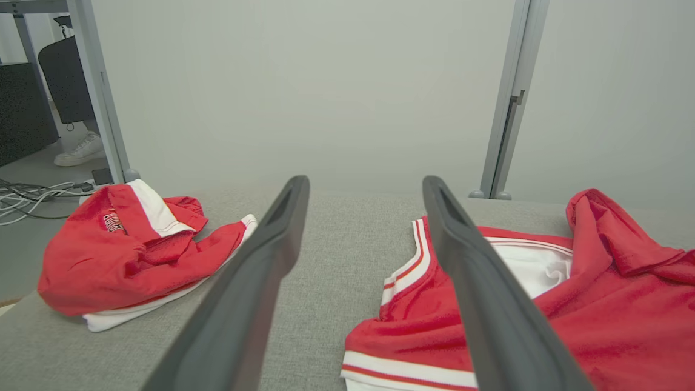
Does the garment at pixel column 125, row 259 fit in 8 centimetres of space side to side?
a. Yes
b. No
b
Find the distance between the garment at pixel column 125, row 259 and the camera.
a. 41 centimetres
b. 24 centimetres
c. 14 centimetres
d. 70 centimetres
b
